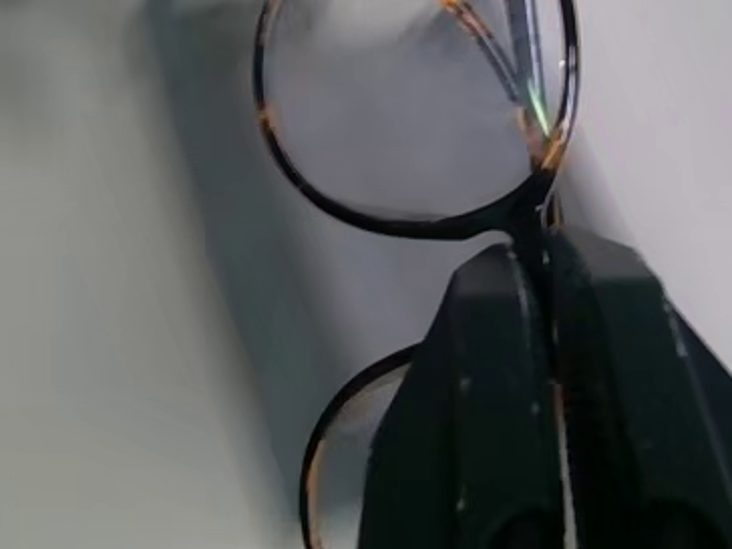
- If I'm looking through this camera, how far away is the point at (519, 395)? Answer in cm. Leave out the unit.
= 6.6
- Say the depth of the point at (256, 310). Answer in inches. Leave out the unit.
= 8.8
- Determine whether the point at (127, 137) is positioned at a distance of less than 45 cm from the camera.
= Yes.
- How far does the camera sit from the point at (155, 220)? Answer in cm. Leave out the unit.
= 22.8
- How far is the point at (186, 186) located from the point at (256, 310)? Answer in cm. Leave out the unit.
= 4.3
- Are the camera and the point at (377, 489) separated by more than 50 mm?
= Yes.
